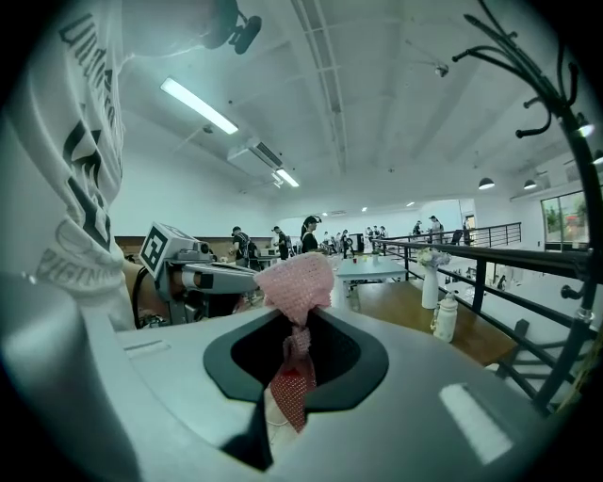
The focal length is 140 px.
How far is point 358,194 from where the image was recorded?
4430 mm

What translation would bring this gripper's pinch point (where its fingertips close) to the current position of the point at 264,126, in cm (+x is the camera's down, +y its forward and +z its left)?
(-215.5, 215.4, 72.5)

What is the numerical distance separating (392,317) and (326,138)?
10.640 feet

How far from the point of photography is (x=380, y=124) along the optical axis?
2368 mm

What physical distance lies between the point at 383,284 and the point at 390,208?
4148mm

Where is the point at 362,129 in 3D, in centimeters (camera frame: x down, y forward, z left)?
(-235.7, 254.8, -129.0)

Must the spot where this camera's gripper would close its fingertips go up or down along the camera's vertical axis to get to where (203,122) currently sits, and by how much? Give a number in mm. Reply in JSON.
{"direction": "up", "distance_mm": 1892}

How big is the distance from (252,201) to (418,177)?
5.457 metres

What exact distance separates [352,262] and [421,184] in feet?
13.168

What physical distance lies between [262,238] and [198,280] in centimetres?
474.3

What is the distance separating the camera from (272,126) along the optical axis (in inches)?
90.77

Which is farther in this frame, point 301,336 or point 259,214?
point 259,214

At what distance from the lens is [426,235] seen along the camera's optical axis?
3.555m

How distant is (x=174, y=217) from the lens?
2094mm

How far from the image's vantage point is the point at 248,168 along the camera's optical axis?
268.2 centimetres

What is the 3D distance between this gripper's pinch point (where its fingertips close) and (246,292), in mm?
79

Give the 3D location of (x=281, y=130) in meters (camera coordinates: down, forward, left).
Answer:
(-2.135, 2.441, 0.433)

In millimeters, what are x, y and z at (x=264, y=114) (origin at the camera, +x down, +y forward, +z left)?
(-2137, 1981, 671)

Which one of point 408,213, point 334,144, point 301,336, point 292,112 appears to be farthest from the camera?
point 408,213

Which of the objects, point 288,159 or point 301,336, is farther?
point 288,159

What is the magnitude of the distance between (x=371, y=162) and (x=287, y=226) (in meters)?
3.603

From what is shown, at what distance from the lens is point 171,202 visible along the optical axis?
203.5 centimetres

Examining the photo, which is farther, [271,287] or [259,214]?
[259,214]

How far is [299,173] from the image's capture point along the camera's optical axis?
4.254 metres

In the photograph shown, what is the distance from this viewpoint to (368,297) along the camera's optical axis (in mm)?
899

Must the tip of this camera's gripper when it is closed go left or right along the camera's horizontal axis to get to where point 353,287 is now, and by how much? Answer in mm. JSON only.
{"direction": "right", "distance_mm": 1089}

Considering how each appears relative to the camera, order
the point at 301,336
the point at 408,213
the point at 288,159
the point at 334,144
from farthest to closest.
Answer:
the point at 408,213
the point at 288,159
the point at 334,144
the point at 301,336
